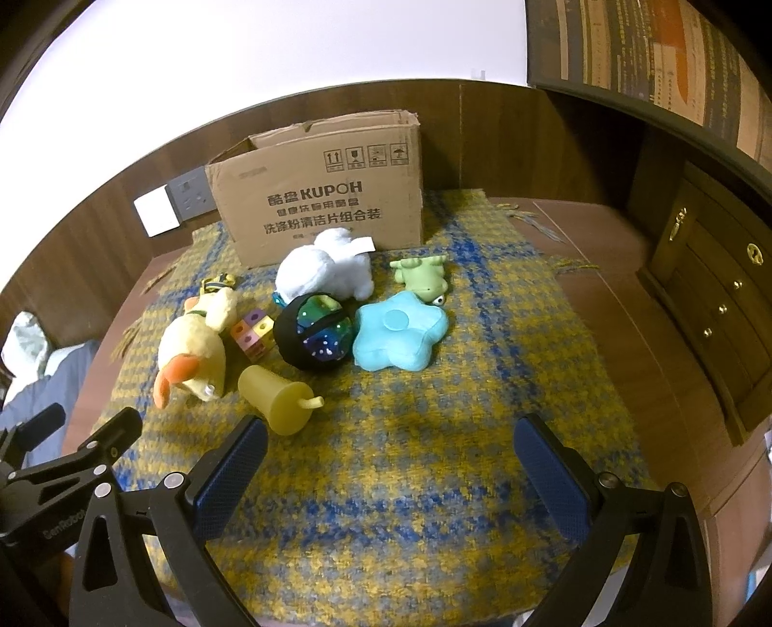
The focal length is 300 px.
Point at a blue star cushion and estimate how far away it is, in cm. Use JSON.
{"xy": [400, 329], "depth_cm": 23.3}
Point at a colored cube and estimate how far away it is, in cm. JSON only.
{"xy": [253, 332], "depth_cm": 25.4}
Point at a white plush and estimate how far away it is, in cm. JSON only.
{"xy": [325, 264], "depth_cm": 20.8}
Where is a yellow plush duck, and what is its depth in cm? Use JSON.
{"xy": [191, 351], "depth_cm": 19.4}
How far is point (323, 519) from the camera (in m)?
0.161
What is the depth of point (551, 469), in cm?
7.2
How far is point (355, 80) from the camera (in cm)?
33.3
